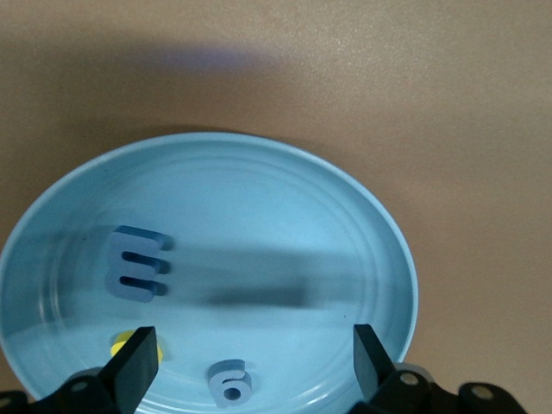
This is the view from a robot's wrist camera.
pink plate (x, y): No pink plate in this image
pixel of the blue plate: 260,198
